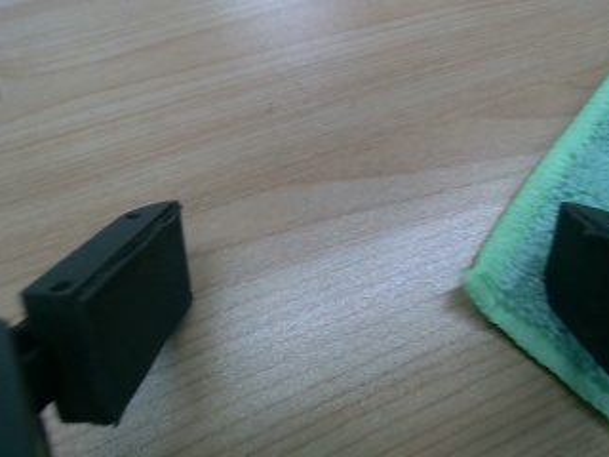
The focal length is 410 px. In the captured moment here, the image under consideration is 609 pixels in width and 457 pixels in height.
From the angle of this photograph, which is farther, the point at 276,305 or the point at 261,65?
the point at 261,65

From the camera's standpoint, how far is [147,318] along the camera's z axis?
3.00 inches

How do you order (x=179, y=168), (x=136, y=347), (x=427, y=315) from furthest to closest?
(x=179, y=168), (x=427, y=315), (x=136, y=347)

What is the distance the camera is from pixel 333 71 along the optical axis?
5.04 inches

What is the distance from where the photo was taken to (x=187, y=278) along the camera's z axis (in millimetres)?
95

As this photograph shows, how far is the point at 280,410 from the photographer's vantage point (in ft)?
0.293

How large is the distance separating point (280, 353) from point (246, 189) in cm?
4.4

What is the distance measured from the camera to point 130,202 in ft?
0.371

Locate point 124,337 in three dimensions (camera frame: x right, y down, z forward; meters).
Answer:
(-0.029, 0.018, 0.070)

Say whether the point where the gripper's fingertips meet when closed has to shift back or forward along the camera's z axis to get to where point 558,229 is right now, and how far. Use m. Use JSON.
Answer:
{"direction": "back", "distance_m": 0.026}

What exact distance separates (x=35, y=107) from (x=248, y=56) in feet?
0.211

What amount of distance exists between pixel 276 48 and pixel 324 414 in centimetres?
10.8

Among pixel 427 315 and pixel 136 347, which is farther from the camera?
pixel 427 315

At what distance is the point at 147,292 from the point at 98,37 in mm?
105

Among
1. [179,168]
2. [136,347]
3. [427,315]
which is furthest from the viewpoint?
[179,168]

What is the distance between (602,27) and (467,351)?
0.400ft

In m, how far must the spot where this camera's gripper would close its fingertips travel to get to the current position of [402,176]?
0.017

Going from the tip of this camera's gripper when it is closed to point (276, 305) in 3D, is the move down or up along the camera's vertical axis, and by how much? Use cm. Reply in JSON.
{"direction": "down", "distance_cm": 2.3}

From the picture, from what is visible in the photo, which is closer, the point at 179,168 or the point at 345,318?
the point at 345,318

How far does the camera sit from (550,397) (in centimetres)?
8.6

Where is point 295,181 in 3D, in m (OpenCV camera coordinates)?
(-0.002, -0.013, 0.112)

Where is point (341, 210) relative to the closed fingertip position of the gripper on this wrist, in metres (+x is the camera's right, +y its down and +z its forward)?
(-0.004, 0.000, 0.001)

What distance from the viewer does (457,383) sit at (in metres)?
0.089

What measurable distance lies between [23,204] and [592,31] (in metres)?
0.181

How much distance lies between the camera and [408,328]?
94 mm

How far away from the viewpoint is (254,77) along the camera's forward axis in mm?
129

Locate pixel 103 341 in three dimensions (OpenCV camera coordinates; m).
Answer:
(-0.030, 0.017, 0.065)
